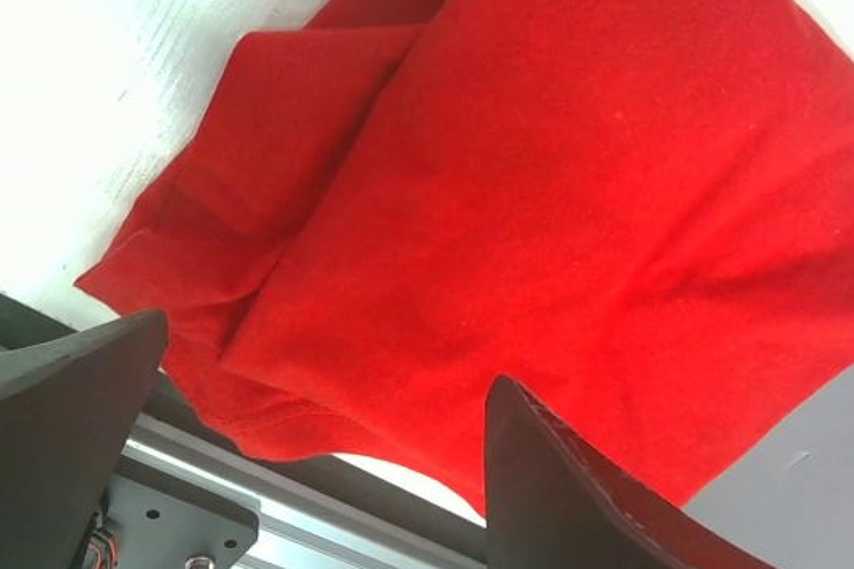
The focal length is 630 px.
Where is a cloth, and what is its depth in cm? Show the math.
Position in the image: (555, 153)
Opposite edges: (246, 449), (792, 2)
Size in the image = √((792 - 246)² + (449 - 2)²) = 706 px
True size ≈ 21.8 cm
Depth = focal length · true size / size in the image = 630 · 21.8 / 706 = 19.5 cm
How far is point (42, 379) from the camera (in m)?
0.08
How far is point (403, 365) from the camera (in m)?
0.21
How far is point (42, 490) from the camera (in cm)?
8.5
